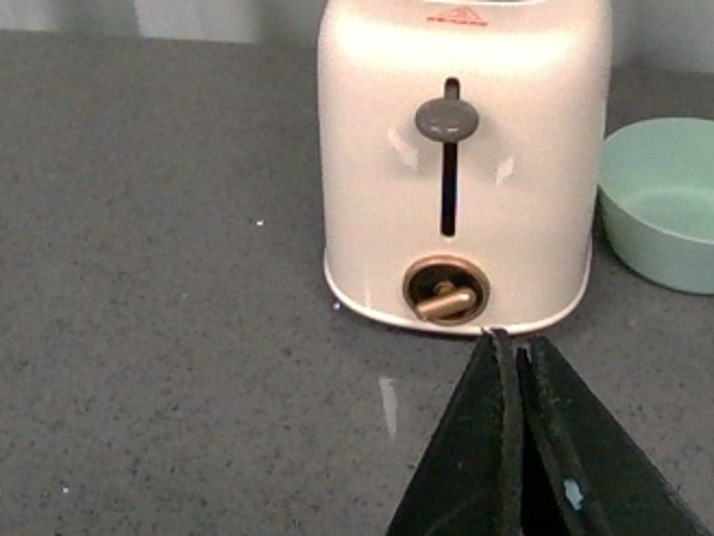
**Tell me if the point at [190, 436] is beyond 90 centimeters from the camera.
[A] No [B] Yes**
[A] No

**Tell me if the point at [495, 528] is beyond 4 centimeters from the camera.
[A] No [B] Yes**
[B] Yes

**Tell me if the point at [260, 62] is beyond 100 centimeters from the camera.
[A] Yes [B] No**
[B] No

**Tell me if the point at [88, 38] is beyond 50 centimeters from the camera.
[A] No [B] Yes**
[B] Yes

